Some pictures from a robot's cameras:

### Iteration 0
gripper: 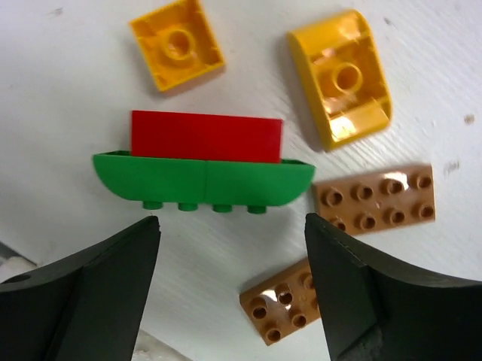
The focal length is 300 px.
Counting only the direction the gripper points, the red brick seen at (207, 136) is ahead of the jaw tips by 1.4cm.
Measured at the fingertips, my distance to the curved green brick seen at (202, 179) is 3.2cm.
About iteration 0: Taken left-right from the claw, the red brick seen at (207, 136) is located 0.9cm to the left.

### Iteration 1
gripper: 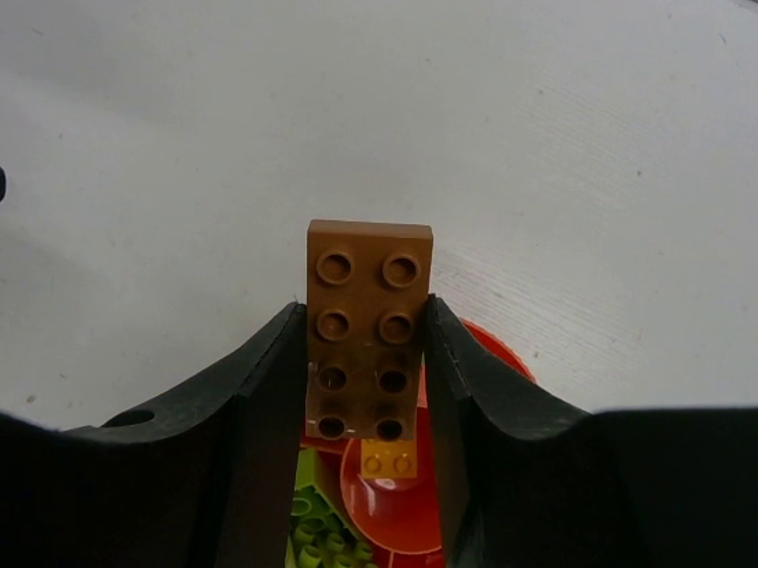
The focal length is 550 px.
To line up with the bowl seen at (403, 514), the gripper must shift right.
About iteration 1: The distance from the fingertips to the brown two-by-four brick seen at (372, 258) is 2.0cm.
